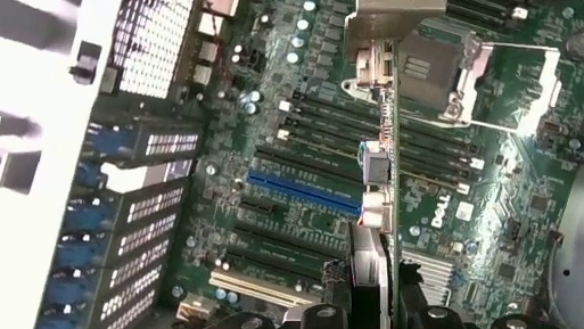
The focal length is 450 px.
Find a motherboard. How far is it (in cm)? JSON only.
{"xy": [488, 169], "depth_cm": 34.6}
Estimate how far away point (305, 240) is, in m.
0.348
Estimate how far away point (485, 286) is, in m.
0.350
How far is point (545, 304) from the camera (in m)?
0.350
